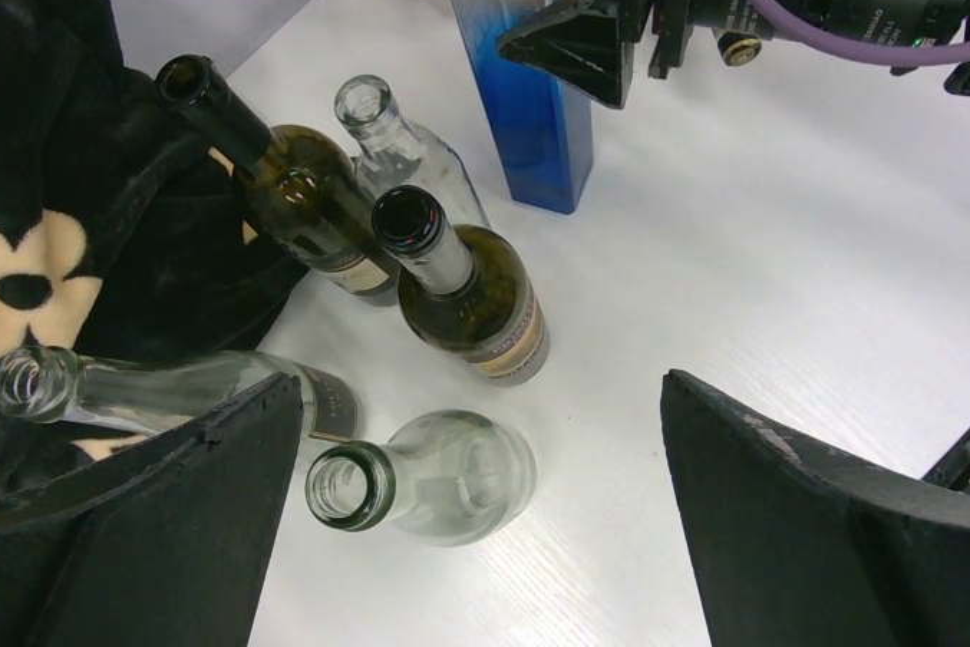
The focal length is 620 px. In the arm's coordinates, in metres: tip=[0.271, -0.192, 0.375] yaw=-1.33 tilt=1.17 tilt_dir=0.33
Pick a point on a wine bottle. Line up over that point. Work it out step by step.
Wine bottle: at (406, 155)
Where the gripper would land: (573, 450)
Gap right in the picture ≈ -0.072 m
Gap up in the picture ≈ 0.151 m
Picture right, in the arm's axes = (cos(yaw), sin(yaw)) = (cos(-1.33), sin(-1.33)) = (0.238, -0.971)
Picture up, in the arm's axes = (-sin(yaw), cos(yaw)) = (0.971, 0.238)
Move = gap right × picture right + gap up × picture up = -0.072 × (0.238, -0.971) + 0.151 × (0.971, 0.238) = (0.129, 0.106) m
New position = tip + move = (0.271, -0.192) + (0.129, 0.106) = (0.400, -0.086) m
Distance to move = √(0.129² + 0.106²) = 0.167 m
Lined up to begin with (within 0.02 m)? 0.167 ≥ 0.02, so no
